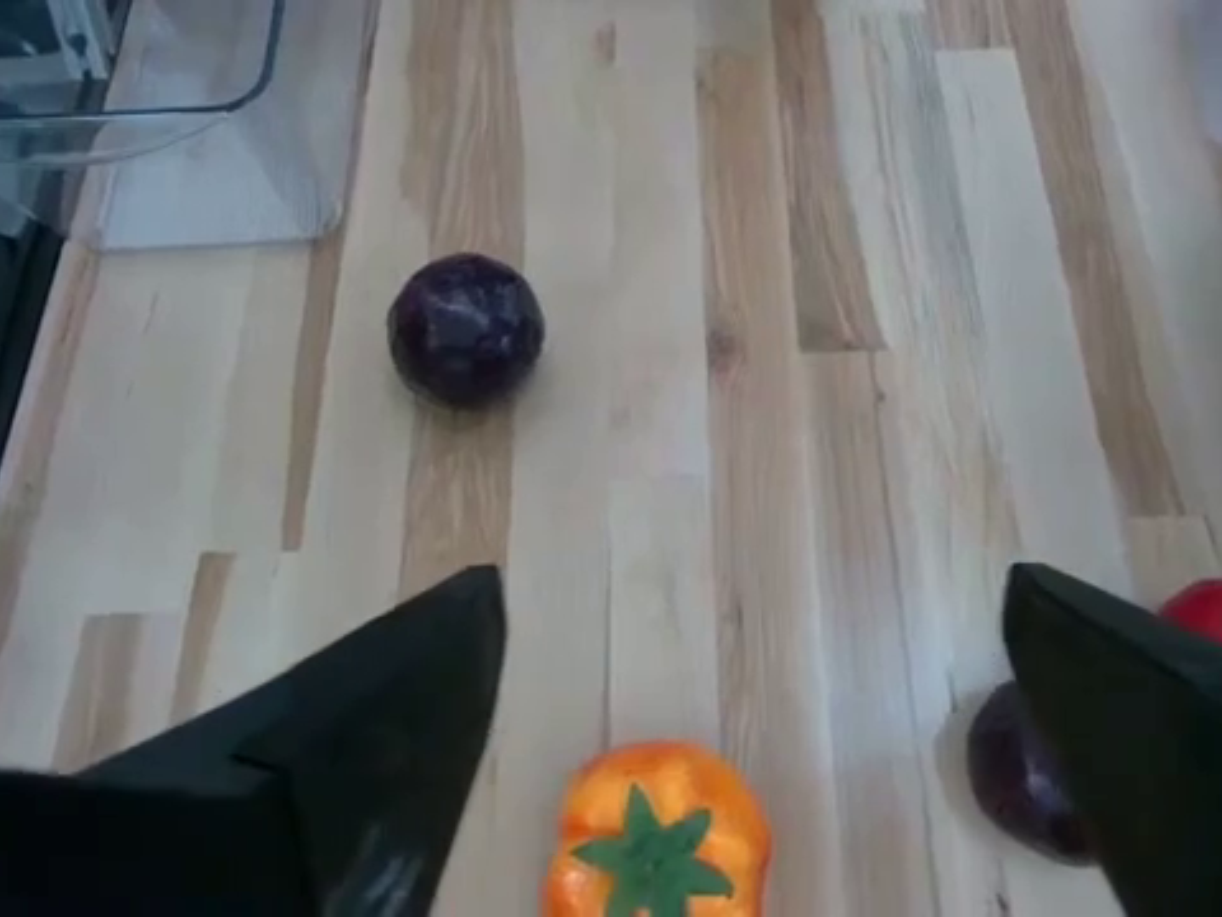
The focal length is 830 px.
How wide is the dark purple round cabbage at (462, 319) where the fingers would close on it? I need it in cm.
6.0

